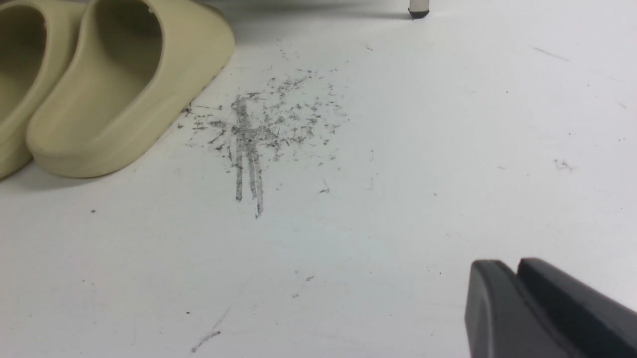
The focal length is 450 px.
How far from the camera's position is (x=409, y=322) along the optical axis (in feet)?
0.753

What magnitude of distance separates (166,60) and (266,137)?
4.09 inches

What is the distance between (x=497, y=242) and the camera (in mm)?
253

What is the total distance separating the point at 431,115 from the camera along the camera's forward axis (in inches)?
13.24

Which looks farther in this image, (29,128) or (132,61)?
(132,61)

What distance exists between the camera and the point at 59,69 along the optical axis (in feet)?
1.262

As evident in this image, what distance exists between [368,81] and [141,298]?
0.241 metres

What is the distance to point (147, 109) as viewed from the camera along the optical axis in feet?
1.147

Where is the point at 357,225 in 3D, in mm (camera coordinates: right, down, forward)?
(18, 24, 277)

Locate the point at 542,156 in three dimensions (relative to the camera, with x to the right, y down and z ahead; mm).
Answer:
(138, -19, 290)

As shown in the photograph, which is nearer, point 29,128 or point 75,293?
point 75,293

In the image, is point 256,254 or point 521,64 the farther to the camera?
point 521,64

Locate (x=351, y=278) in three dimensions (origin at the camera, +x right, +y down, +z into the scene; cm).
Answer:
(1.4, 5.1, 25.2)

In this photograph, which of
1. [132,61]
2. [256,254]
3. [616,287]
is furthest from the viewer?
[132,61]

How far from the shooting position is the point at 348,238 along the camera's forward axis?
0.889 ft

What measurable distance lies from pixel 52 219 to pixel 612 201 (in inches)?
14.46

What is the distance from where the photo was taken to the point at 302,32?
0.463 meters

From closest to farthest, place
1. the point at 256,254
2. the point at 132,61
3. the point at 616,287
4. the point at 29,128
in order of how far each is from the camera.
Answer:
the point at 616,287, the point at 256,254, the point at 29,128, the point at 132,61

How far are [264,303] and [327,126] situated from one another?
15.3 centimetres

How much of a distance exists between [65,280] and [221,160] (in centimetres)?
12.9

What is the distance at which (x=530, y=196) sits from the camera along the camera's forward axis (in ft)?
0.890

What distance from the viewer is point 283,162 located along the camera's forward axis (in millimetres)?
329

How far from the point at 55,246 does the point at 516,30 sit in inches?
15.79
